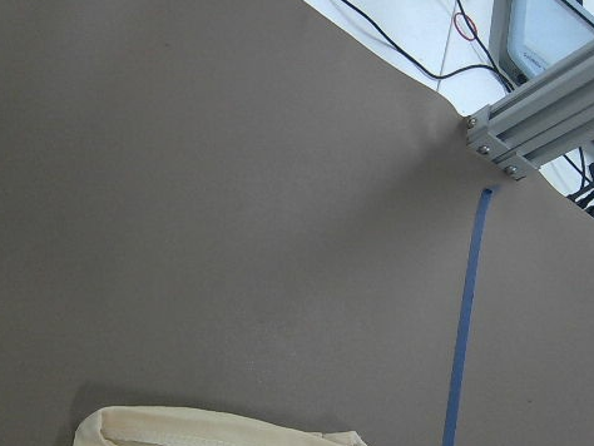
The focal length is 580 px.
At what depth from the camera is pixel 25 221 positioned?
0.292 metres

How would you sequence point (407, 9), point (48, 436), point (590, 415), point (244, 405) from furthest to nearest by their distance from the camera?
point (407, 9), point (590, 415), point (244, 405), point (48, 436)

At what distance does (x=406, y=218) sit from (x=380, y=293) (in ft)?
0.232

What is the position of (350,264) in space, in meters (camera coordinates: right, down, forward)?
(0.036, 0.029, 0.395)

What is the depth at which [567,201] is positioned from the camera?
1.852ft

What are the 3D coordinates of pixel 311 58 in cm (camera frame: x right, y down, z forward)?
(1.1, -12.4, 44.8)

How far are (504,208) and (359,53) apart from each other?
0.591 ft

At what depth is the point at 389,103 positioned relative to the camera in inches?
18.78

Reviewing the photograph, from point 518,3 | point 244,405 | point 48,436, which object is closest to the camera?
point 48,436

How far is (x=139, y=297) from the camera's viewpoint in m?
0.309

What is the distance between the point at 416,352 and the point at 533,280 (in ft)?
0.511

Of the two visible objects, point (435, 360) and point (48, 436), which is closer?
point (48, 436)

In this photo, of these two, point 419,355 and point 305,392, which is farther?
point 419,355

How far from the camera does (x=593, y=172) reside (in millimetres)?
811

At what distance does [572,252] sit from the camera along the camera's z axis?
0.539 meters

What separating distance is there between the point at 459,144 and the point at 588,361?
0.212 meters

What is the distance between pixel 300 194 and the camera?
1.296 ft

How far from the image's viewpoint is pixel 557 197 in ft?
1.828

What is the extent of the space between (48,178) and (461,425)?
30.7 cm

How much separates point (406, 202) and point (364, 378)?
0.477 ft

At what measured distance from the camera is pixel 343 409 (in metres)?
0.352

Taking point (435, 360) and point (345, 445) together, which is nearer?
point (345, 445)

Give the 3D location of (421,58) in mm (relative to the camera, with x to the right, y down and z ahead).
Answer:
(147, -195, 711)
